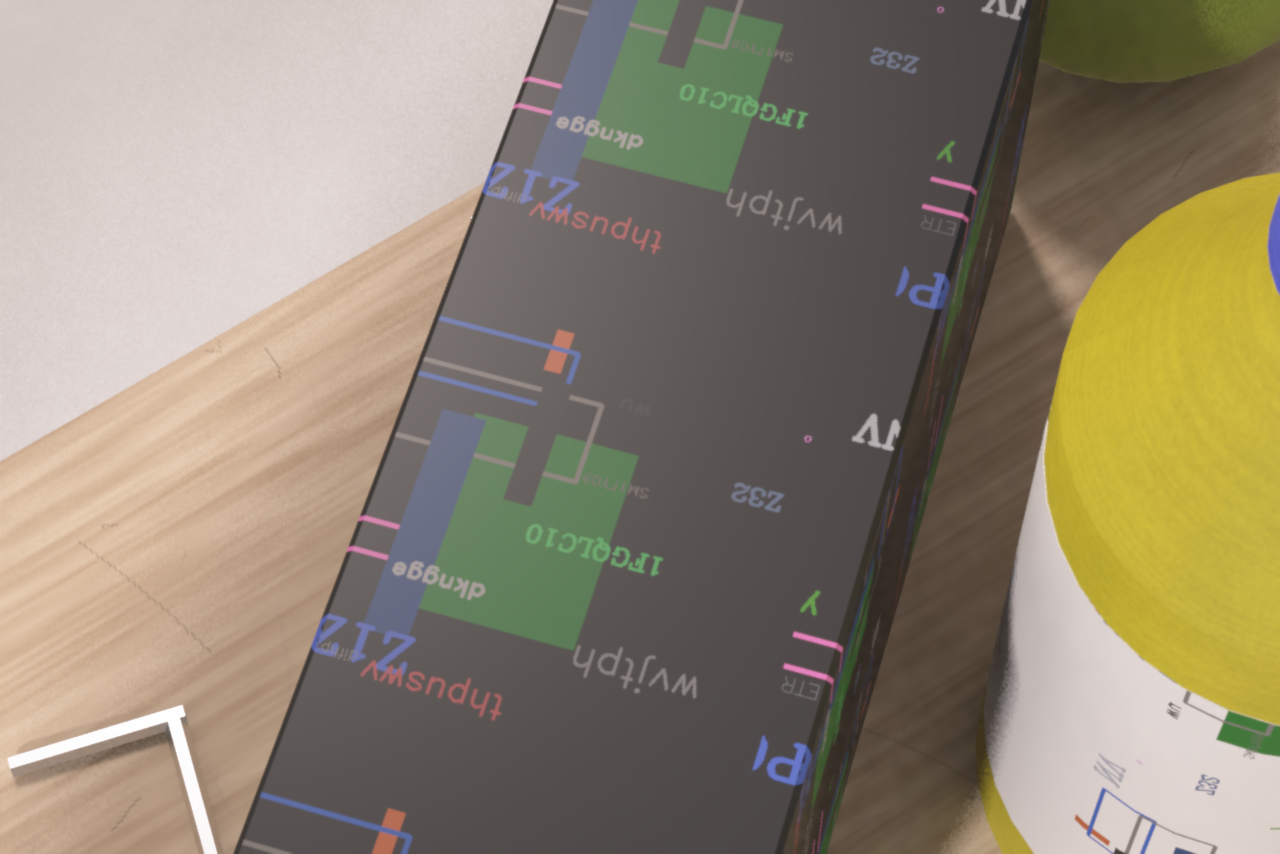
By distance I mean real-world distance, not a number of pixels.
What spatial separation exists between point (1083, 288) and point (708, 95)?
0.118 metres

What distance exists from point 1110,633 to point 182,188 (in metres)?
0.202

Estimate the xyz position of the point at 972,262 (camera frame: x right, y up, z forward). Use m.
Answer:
(0.046, 0.023, 0.431)

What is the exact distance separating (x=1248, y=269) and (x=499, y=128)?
20.0cm

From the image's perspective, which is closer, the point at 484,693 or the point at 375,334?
the point at 484,693

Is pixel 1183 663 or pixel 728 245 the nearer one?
pixel 1183 663

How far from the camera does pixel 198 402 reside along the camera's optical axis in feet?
1.619

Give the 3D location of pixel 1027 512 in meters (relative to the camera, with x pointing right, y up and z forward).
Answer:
(0.049, -0.011, 0.400)

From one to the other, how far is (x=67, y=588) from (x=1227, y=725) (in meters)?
0.192

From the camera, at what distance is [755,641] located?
1.210 feet

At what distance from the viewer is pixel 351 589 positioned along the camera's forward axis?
1.222 ft

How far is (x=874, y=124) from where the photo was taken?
40.1cm

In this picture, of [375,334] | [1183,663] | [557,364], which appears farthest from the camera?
[375,334]

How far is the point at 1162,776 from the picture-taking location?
39.0 centimetres

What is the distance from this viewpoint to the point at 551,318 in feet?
1.275

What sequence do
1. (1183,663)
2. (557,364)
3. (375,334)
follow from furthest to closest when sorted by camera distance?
(375,334)
(557,364)
(1183,663)

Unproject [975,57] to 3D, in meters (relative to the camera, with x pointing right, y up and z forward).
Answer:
(0.043, 0.048, 0.405)

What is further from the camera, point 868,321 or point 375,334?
point 375,334

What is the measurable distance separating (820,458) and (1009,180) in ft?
0.360

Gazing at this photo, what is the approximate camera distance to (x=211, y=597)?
0.478m

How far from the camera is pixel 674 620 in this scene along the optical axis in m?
0.370

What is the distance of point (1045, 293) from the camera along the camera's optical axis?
0.501 meters

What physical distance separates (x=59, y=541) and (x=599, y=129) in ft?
0.426
